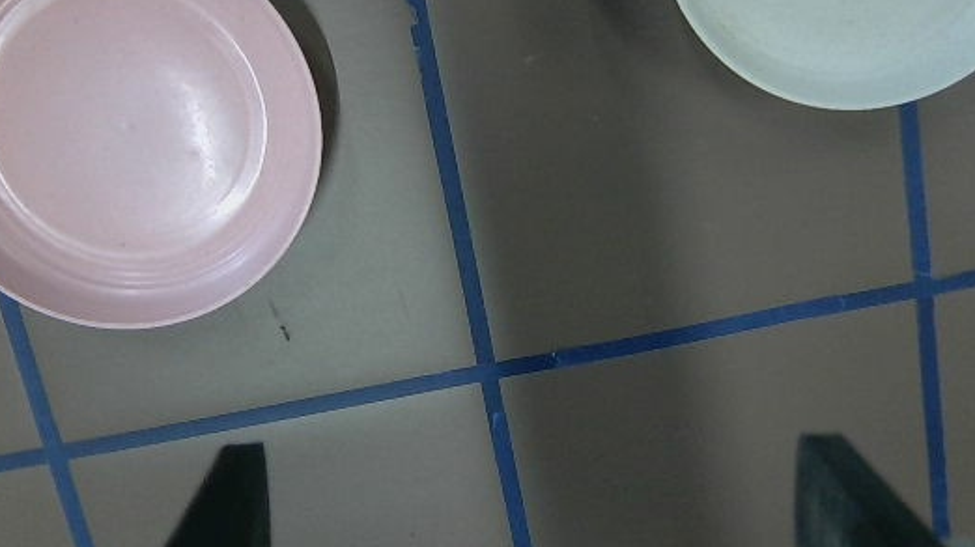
> does the gripper need to shift left to line up with the pink plate @ (x=111, y=116)
A) No
B) Yes
B
> wrist cam: the pink plate @ (x=111, y=116) above or below the jaws' center line, how far
A) 1.6 inches down
B) 1.6 inches up
B
> Report the distance the pink plate @ (x=111, y=116) lies ahead of the fingertips along the gripper's heading.
A) 21.2 inches
B) 11.3 inches
B
